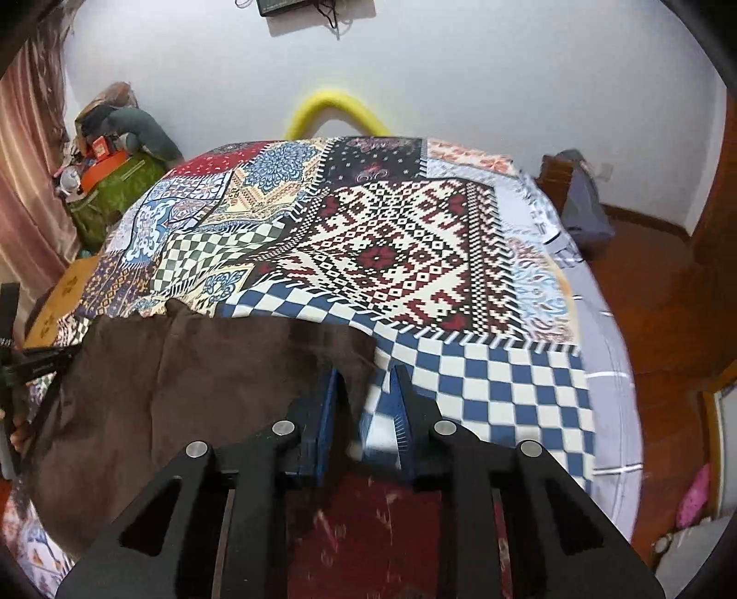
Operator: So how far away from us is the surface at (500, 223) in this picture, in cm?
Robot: The surface at (500, 223) sits about 26.4 cm away.
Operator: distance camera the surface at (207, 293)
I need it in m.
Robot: Close to 0.208 m.
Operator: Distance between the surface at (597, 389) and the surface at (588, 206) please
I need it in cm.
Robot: That's roughly 96.3 cm.
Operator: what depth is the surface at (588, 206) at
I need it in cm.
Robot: 73.3 cm or so.
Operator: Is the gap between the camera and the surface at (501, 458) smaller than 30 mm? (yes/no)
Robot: no
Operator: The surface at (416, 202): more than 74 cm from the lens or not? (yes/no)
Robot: no
